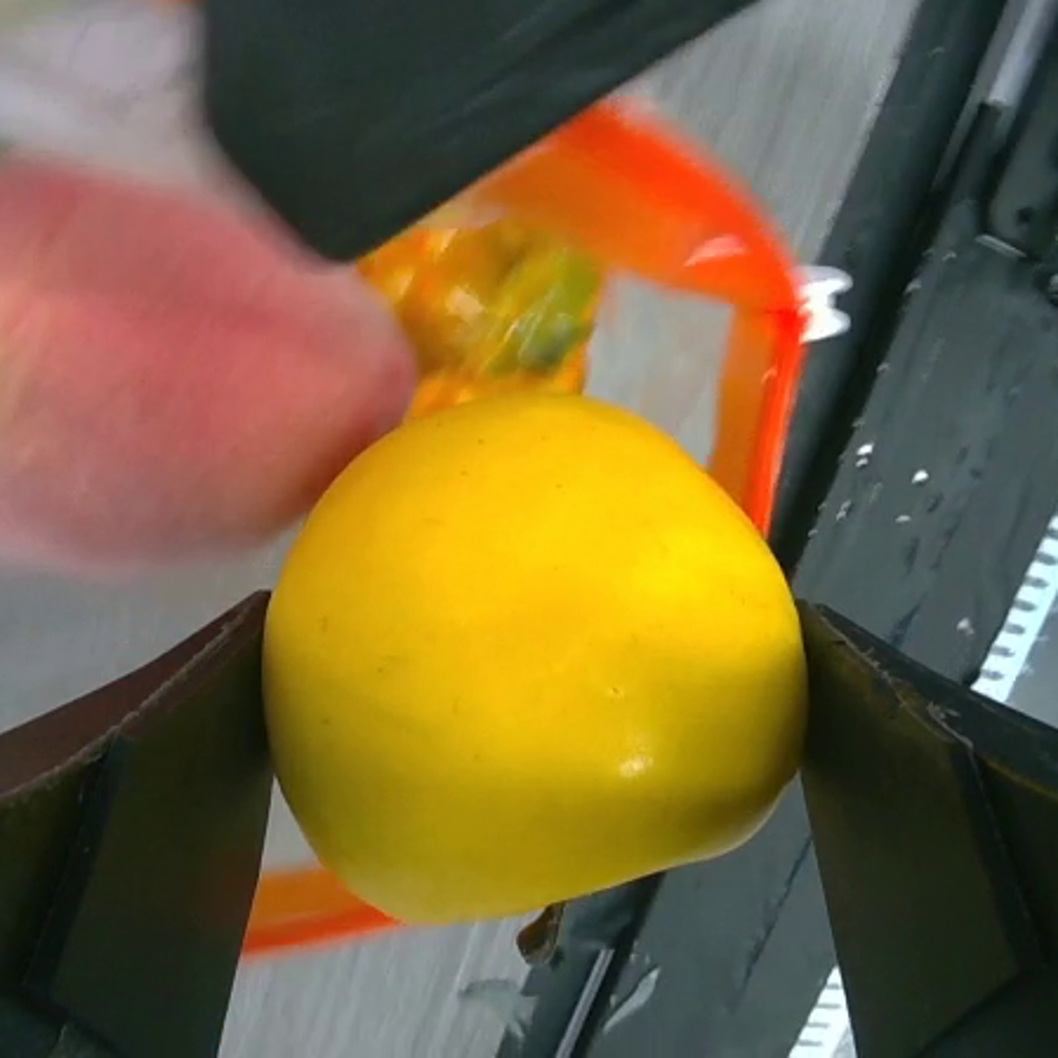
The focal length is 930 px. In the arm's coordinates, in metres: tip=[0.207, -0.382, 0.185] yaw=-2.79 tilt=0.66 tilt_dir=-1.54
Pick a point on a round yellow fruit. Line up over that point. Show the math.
Round yellow fruit: pixel (533, 646)
Going straight down, the gripper lands at: (544, 610)
Gap right in the image ≈ -0.011 m
Gap up in the image ≈ 0.011 m (measured parallel to the ground, though from here the point appears below the landing spot)
Image right, in the arm's axes = (cos(yaw), sin(yaw)) = (cos(-2.79), sin(-2.79)) = (-0.939, -0.344)
Image up, in the arm's axes = (-sin(yaw), cos(yaw)) = (0.344, -0.939)
Move = gap right · image right + gap up · image up = -0.011 · (-0.939, -0.344) + 0.011 · (0.344, -0.939) = (0.014, -0.007) m
New position = tip + move = (0.207, -0.382) + (0.014, -0.007) = (0.221, -0.389) m
Length of the move = √(0.014² + (-0.007)²) = 0.016 m
Lined up to begin with (within 0.02 m)? 0.016 < 0.02, so yes
